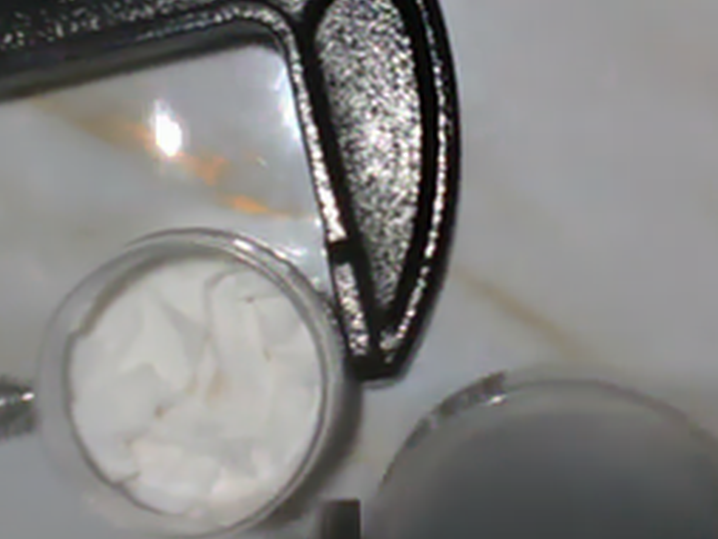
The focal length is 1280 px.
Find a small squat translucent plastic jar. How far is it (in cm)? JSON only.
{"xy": [177, 245], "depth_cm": 28.1}
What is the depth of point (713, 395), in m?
0.34
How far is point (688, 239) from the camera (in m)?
0.34
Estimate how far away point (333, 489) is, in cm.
33.6
